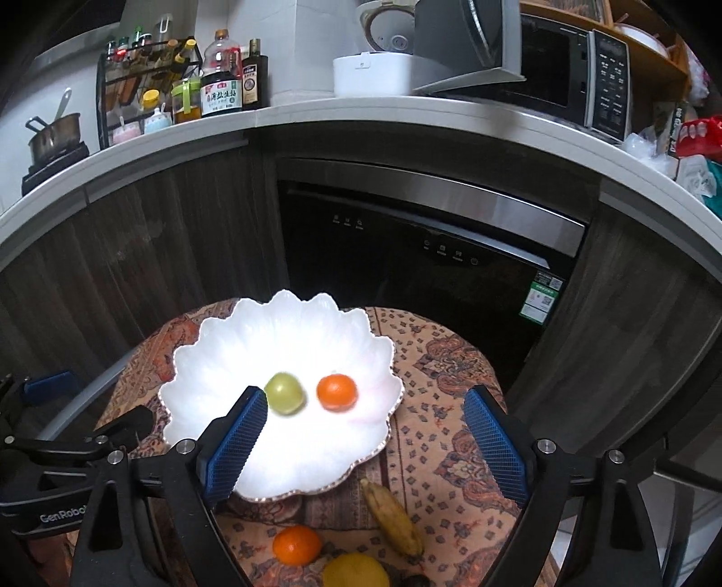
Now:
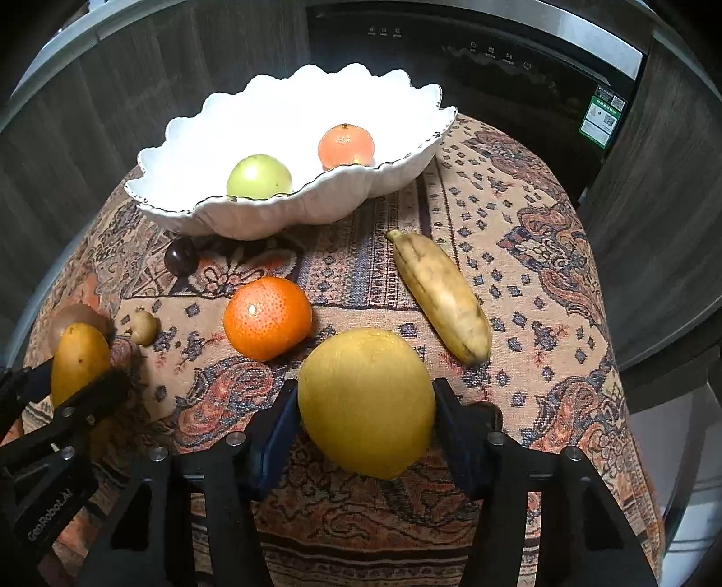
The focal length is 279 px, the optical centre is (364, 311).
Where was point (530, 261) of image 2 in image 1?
[457, 480]
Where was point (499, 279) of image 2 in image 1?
[432, 499]
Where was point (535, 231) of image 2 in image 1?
[464, 452]
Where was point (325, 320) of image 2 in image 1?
[326, 537]
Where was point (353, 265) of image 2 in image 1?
[339, 502]
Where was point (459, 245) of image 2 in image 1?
[406, 480]
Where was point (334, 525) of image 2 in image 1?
out of view
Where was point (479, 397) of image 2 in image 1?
[417, 569]
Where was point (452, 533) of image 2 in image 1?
out of view
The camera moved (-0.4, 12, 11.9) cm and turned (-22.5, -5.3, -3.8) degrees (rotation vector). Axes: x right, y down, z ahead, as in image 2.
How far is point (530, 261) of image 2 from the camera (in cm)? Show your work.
Same point in image 1: (457, 480)
Lens distortion: too large to triangulate
Estimated depth ~ 17.7 cm
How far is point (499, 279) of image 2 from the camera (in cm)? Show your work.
Same point in image 1: (432, 499)
Lens distortion: too large to triangulate
Estimated depth ~ 17.1 cm
